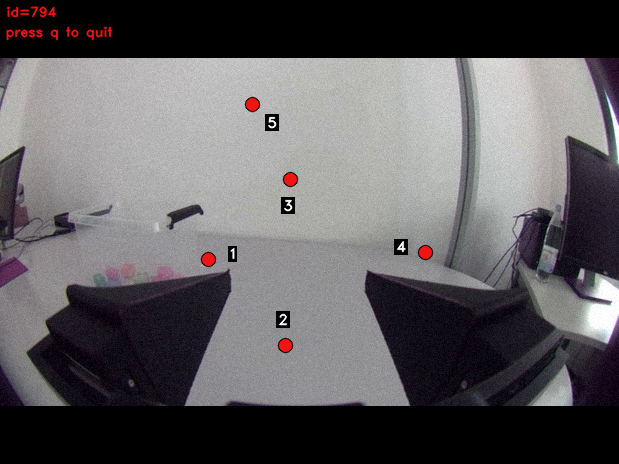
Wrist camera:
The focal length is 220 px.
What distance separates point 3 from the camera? around 0.768 m
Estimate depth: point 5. around 0.705 m
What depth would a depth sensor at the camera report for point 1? around 0.575 m
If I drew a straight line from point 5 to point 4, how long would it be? around 0.916 m
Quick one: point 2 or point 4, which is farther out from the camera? point 4
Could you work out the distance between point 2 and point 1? around 0.376 m
